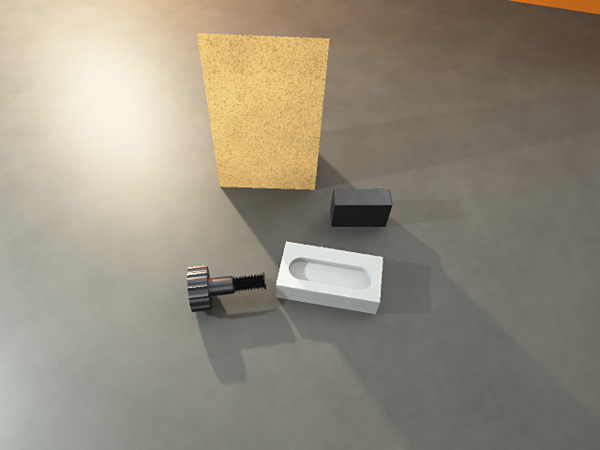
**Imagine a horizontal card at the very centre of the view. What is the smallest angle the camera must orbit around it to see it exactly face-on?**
37°

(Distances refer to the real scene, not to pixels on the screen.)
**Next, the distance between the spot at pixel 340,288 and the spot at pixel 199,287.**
12 cm

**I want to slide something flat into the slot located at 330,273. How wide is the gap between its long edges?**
2 cm

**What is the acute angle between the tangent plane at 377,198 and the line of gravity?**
90°

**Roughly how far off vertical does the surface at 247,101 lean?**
0°

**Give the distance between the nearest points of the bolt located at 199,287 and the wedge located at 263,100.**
11 cm

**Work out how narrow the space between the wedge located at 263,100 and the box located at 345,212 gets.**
3 cm

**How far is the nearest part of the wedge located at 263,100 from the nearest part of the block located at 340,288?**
8 cm

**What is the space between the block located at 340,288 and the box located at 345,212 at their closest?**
4 cm

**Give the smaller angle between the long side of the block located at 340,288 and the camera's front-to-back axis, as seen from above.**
83°

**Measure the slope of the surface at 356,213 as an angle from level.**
90°

